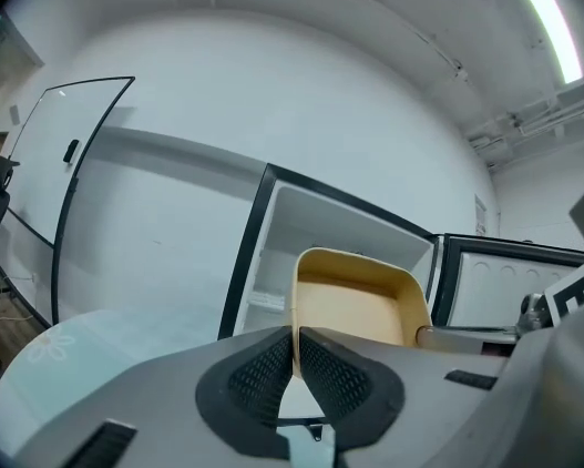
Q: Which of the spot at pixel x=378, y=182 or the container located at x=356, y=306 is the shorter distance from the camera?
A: The container located at x=356, y=306 is closest.
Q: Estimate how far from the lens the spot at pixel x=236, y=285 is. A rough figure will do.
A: Around 23cm.
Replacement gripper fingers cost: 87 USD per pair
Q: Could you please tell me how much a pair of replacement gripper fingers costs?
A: A pair of replacement gripper fingers costs 87 USD.
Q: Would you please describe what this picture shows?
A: A fisheye view from a gripper shows its black ridged fingers holding a pale yellow container in front of an open white compartment with a dark frame, in a room with white walls.
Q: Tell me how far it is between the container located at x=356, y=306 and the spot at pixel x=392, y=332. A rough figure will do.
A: ~5cm
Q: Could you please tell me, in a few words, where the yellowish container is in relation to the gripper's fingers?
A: Held between the fingertips
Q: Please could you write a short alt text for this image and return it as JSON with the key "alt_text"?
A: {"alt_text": "Gripper holding a pale yellow container in front of an open white compartment with a black frame"}
